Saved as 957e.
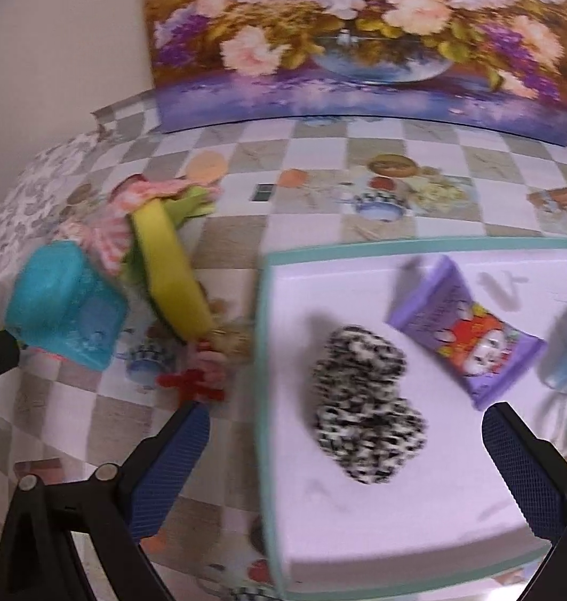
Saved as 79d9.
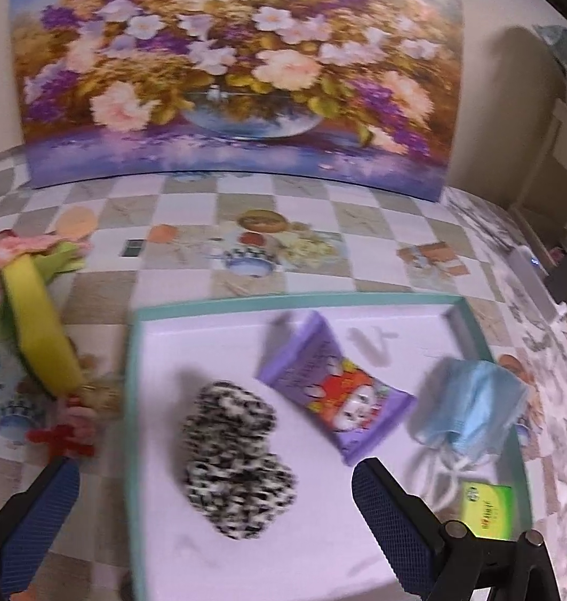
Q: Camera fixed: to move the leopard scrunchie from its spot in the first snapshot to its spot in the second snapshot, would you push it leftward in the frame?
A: yes
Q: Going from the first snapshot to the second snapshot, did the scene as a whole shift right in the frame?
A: no
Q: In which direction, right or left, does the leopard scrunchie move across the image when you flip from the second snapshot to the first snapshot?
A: right
